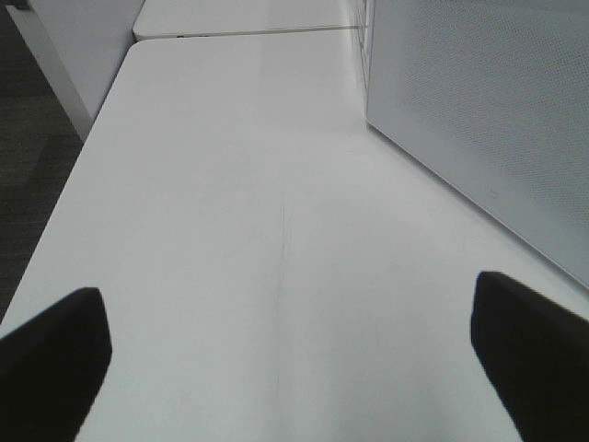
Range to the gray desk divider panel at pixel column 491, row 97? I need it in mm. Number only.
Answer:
371
